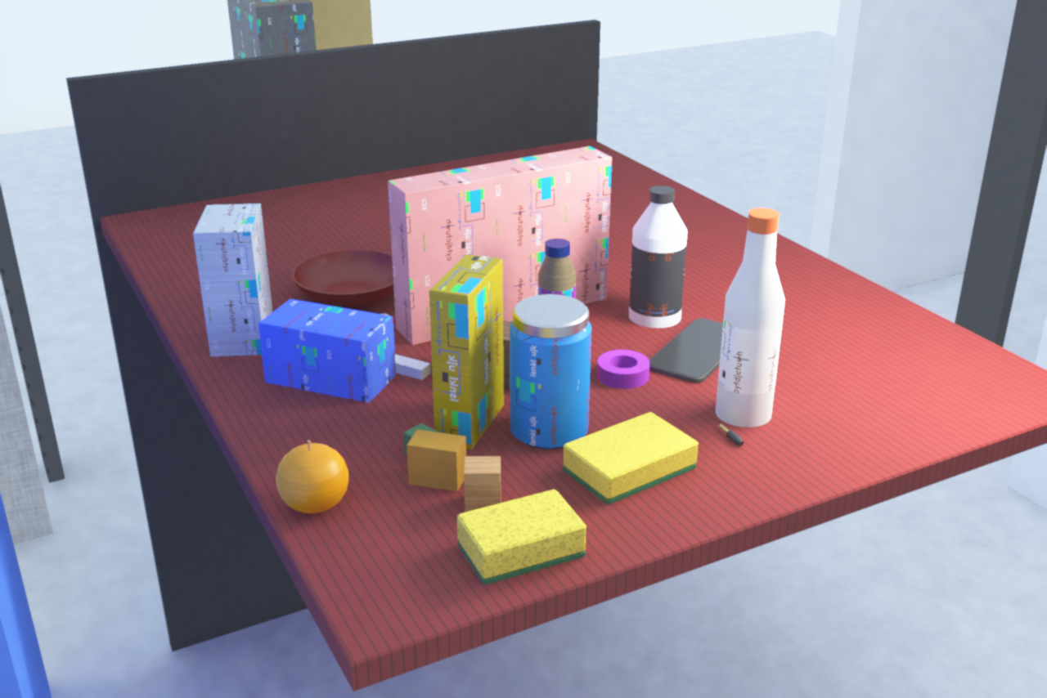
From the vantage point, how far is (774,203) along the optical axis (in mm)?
4354

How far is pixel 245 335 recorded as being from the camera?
1.35 meters

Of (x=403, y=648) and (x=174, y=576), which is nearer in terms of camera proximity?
(x=403, y=648)

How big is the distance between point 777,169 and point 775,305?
3.71 meters

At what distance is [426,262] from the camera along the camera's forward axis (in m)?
1.35

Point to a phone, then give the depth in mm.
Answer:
[691, 352], 1357 mm

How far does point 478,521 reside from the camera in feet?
3.32

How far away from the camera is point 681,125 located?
5.28 m

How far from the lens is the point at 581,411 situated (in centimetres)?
117.4

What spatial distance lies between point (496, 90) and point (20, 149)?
364.6cm

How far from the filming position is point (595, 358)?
4.468 feet

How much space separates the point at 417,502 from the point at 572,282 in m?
0.38

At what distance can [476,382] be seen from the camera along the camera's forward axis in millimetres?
1163

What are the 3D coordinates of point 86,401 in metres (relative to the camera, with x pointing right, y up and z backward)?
(-1.151, -0.139, -3.017)

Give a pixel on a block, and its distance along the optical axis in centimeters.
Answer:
[436, 459], 110.4 centimeters

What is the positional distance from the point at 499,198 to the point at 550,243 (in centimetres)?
8.6

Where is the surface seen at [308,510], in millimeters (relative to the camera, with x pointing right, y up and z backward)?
(-199, -150, -1062)

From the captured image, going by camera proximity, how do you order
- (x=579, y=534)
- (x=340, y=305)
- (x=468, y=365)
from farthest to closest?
(x=340, y=305)
(x=468, y=365)
(x=579, y=534)

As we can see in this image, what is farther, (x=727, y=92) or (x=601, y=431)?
(x=727, y=92)
